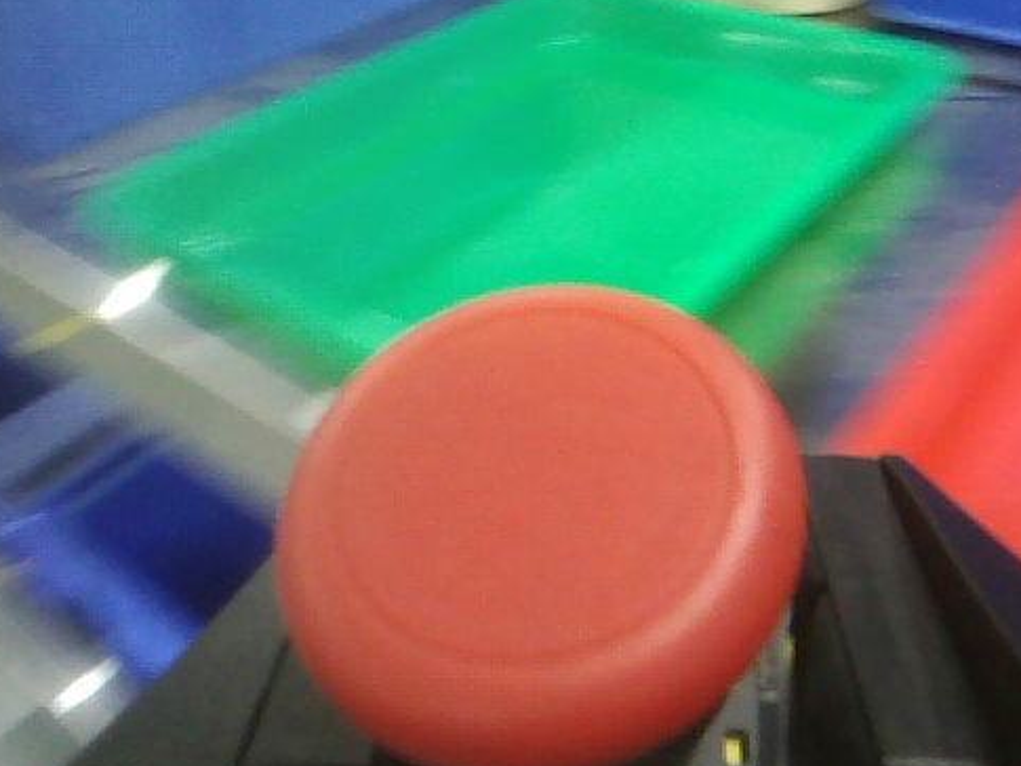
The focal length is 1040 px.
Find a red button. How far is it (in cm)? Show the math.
Position in the image: (544, 529)
Opposite edges: (357, 720), (731, 347)
Size in the image = √((731 − 357)² + (720 − 347)²) = 528 px
Physical size ≈ 3.8 cm
Depth = focal length × physical size ÷ size in the image = 1040 × 3.8 ÷ 528 = 7.5 cm
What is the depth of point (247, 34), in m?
0.605
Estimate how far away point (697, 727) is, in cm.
7.4
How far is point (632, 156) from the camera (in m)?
0.488
